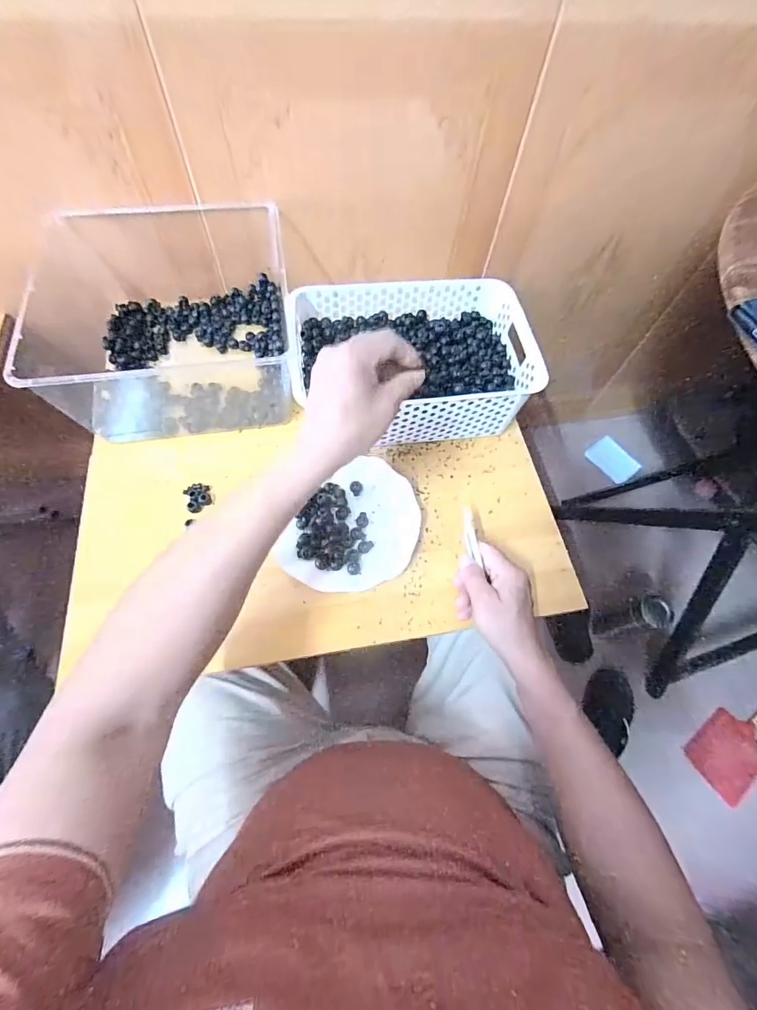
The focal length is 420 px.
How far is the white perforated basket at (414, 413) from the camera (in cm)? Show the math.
Edge pixels: (290, 368), (544, 357)
Actual size: about 34.9 cm
Apparent size = sqrt((544 - 290)^2 + (368 - 357)^2) = 254 px
Distance = focal length * actual size / apparent size = 420 * 34.9 / 254 = 57.7 cm
